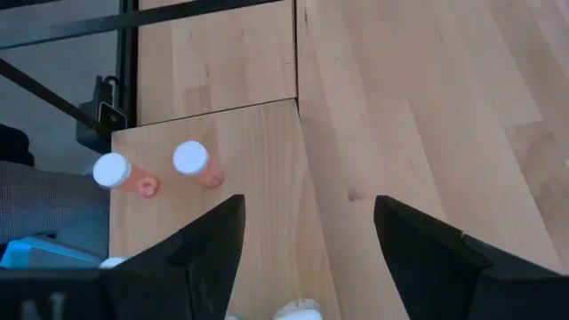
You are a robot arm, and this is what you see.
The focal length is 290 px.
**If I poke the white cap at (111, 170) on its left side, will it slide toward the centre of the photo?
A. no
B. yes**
B.

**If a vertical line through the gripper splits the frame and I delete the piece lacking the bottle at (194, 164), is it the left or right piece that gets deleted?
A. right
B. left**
A.

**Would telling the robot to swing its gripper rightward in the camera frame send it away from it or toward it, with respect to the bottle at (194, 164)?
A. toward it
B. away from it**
B.

